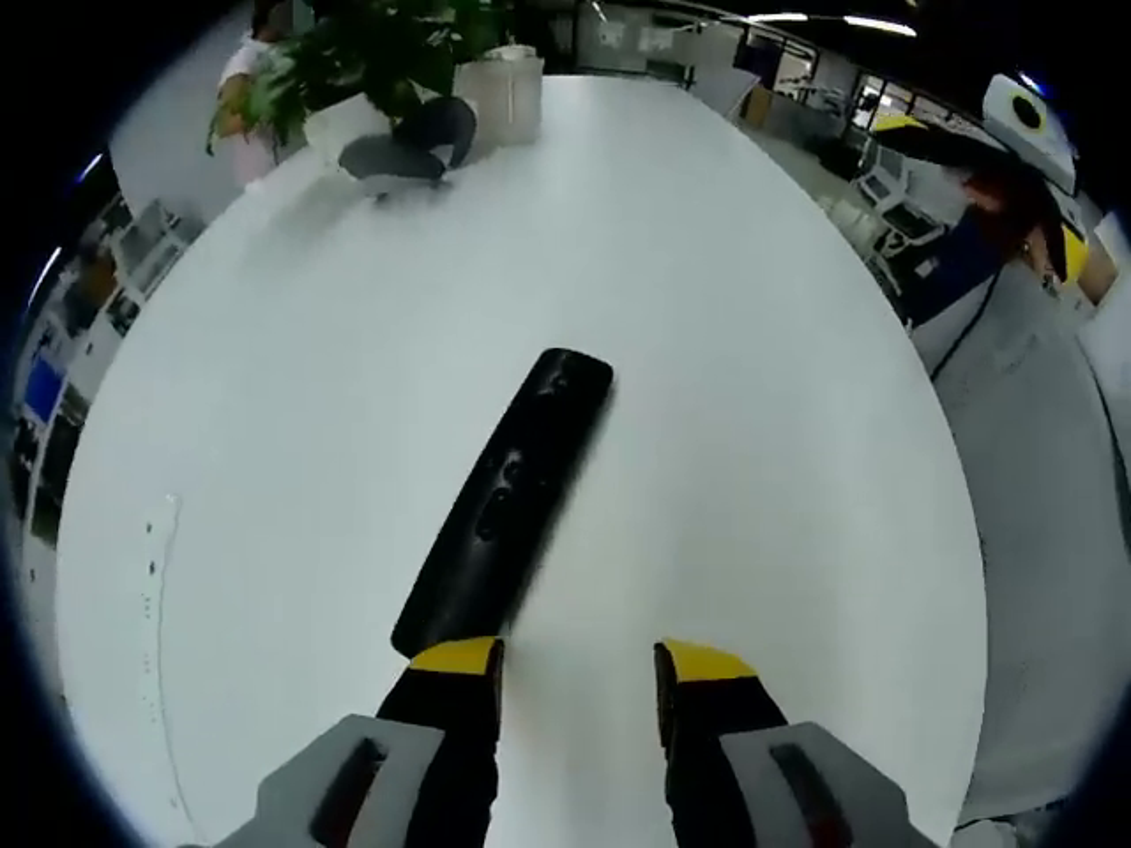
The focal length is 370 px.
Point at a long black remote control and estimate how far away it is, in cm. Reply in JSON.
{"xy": [465, 596], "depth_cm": 12.9}
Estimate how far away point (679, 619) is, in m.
0.143
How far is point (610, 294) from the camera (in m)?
0.220
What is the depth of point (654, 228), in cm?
25.9
